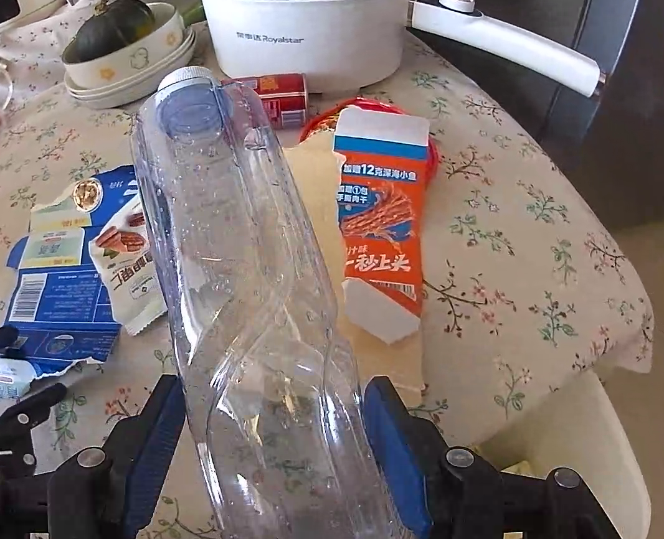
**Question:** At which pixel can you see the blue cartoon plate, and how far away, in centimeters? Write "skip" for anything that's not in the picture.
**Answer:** skip

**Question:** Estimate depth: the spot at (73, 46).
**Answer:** Approximately 32.5 cm

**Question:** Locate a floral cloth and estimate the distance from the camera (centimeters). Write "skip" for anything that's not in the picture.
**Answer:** (524, 221), 29.0 cm

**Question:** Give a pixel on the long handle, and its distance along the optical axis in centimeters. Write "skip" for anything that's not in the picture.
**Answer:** (511, 43), 29.2 cm

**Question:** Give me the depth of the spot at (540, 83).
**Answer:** Approximately 43.6 cm

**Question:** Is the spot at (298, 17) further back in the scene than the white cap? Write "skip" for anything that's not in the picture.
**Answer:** Yep

